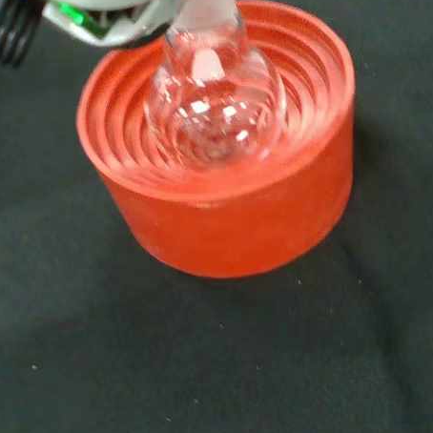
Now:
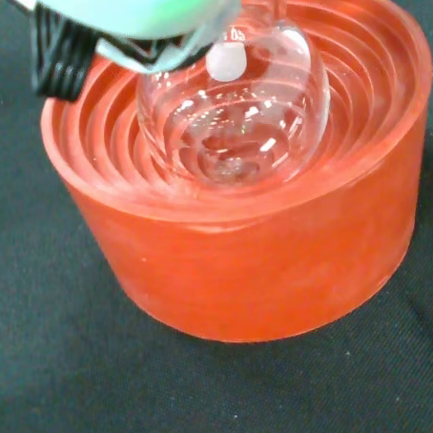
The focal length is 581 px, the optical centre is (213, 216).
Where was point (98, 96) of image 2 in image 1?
[115, 99]
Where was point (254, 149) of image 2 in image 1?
[232, 138]
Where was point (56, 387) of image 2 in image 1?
[95, 312]
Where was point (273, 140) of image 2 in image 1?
[246, 132]
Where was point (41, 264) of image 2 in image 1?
[74, 223]
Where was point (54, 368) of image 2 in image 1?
[92, 299]
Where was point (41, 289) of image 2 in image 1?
[76, 242]
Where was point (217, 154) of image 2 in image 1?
[206, 141]
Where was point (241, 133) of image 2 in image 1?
[223, 126]
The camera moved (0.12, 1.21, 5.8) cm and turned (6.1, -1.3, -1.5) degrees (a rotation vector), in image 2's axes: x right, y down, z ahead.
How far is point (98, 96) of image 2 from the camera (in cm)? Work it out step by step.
Match in image 1: (115, 99)
Lens distortion: small
With the camera's turn undone = (115, 99) rotated by (-6.1, 1.3, 1.5) degrees = (132, 160)
Shift in y = 160 - 96 = 64 px
Pixels from centre = 160 - 216 = -56 px
Depth = (focal length · move down - pixels from centre · move ahead) / shift = (581 · 1.21 - (-56) · 5.8) / 64 = (703.01 - (-324.8)) / 64 = 1027.81 / 64 = 16.1 cm
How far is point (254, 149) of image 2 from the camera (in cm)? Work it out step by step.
Match in image 1: (232, 138)
Lens distortion: small
With the camera's turn undone = (232, 138) rotated by (-6.1, 1.3, 1.5) degrees = (246, 201)
Shift in y = 201 - 149 = 52 px
Pixels from centre = 201 - 216 = -15 px
Depth = (focal length · move down - pixels from centre · move ahead) / shift = (581 · 1.21 - (-15) · 5.8) / 52 = (703.01 - (-87)) / 52 = 790.01 / 52 = 15.2 cm
